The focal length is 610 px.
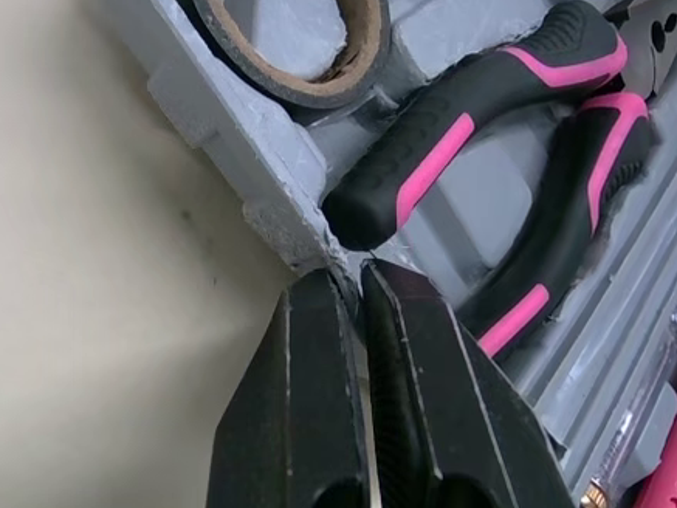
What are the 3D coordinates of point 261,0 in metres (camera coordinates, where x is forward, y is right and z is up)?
(0.102, -0.013, 0.042)

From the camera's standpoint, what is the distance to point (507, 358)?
0.126m

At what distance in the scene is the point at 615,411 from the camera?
0.135m

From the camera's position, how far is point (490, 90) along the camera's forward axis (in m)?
0.125

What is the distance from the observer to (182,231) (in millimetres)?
113

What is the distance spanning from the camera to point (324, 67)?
10.9 cm

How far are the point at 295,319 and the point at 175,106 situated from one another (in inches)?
1.75

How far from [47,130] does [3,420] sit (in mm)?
49

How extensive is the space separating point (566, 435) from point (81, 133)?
0.361 ft

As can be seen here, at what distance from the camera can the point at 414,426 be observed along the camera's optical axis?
62 millimetres

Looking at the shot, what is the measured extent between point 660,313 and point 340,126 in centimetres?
9.6

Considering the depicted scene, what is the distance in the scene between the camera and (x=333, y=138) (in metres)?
0.117

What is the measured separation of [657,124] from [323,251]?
0.125m

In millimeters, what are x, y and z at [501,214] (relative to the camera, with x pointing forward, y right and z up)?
(138, 37, 9)

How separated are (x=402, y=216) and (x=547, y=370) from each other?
49 mm

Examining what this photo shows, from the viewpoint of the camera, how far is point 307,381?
2.57 inches

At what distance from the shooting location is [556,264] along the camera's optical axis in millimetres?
131

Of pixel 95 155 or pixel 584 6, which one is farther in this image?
pixel 584 6

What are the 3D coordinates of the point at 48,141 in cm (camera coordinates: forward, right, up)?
(10.4, -5.0, 2.0)

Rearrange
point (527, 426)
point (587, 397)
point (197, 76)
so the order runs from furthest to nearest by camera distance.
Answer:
point (587, 397) > point (197, 76) > point (527, 426)

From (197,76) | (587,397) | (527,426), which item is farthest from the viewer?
(587,397)

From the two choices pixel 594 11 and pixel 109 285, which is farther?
pixel 594 11

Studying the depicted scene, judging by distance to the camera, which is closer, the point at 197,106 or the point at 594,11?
the point at 197,106
